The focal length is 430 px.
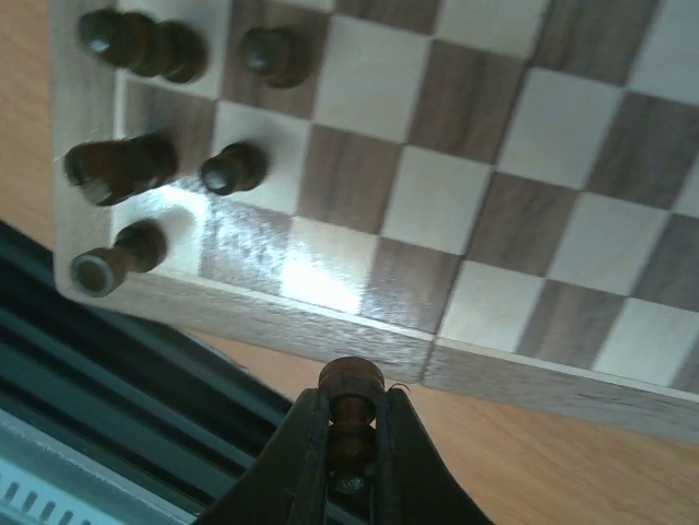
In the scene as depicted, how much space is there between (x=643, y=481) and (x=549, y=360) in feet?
0.33

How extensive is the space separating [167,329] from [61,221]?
69 millimetres

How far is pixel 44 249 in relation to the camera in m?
0.20

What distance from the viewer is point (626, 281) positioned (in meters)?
0.14

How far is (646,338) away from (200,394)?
190 millimetres

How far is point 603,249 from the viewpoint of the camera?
140mm

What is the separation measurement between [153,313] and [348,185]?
8.8 centimetres

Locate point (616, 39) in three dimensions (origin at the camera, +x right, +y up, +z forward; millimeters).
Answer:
(74, 62, 118)

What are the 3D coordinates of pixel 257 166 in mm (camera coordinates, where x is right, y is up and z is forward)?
(-29, 30, 133)

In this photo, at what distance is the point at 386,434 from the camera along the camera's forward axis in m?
0.07

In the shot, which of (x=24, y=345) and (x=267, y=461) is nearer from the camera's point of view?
(x=267, y=461)

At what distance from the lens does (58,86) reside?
0.13 m

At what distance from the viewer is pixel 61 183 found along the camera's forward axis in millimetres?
145

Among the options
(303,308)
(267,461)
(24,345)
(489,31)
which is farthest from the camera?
(24,345)

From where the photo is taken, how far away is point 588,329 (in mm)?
150

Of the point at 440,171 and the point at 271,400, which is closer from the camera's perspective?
the point at 440,171

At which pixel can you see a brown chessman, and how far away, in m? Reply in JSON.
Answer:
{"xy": [352, 383], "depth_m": 0.094}

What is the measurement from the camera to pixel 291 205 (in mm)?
142
